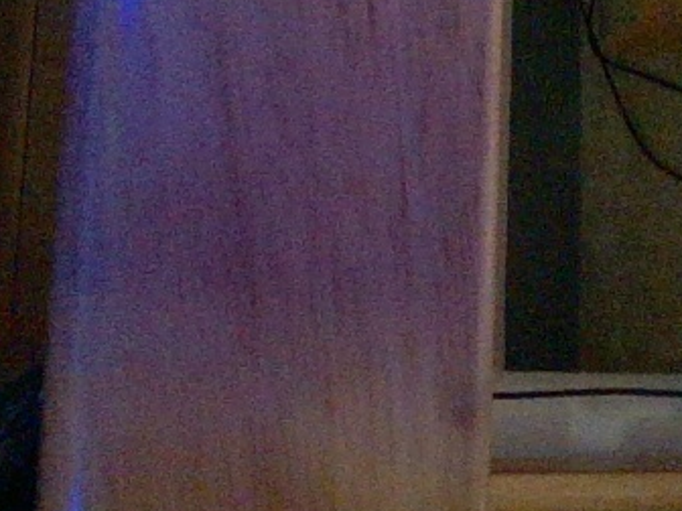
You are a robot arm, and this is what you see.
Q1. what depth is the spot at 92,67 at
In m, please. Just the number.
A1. 0.075

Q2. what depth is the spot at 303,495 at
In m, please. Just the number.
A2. 0.079

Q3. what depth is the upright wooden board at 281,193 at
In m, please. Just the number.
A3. 0.078

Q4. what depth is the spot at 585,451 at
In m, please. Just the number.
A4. 0.678

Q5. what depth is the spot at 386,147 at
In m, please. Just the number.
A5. 0.080

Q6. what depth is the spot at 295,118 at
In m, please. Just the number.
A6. 0.078

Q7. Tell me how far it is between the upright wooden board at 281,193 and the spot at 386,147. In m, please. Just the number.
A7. 0.011

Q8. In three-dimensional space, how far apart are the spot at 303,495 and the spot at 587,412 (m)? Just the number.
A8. 0.642

